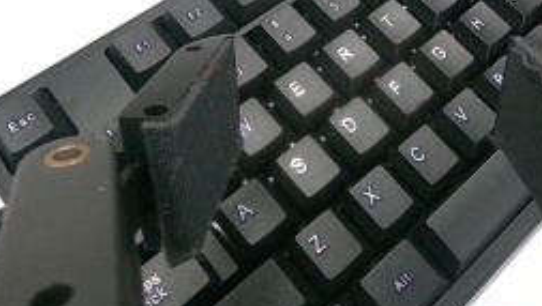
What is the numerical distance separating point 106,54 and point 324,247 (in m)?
0.088

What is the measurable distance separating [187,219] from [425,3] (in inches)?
4.17

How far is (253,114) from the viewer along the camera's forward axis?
0.133 meters

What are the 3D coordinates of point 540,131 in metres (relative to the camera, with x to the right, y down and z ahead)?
(0.044, -0.003, 0.071)

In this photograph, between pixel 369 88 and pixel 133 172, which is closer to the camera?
pixel 133 172

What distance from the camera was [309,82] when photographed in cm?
13.6

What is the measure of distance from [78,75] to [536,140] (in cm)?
12.5

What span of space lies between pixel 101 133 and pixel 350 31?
0.256ft

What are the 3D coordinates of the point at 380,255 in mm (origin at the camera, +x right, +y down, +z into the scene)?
(29, 27, 123)

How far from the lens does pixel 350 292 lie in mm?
121

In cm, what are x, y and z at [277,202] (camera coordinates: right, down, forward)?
(0.2, 1.3, 12.6)

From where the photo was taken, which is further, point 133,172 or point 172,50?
point 172,50

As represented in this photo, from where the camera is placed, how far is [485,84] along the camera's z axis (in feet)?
0.439

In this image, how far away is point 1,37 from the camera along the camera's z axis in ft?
0.561

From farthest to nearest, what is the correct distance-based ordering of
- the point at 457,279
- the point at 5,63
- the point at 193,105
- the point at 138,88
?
the point at 5,63
the point at 138,88
the point at 457,279
the point at 193,105

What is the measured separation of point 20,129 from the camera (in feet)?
0.445

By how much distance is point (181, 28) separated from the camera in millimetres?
144

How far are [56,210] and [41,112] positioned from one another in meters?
0.080

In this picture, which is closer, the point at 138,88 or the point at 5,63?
the point at 138,88

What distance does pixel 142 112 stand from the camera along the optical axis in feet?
0.258

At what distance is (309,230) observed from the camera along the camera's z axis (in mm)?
123

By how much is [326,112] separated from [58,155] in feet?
0.250

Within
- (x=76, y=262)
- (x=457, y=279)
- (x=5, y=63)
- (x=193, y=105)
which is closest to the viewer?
(x=76, y=262)
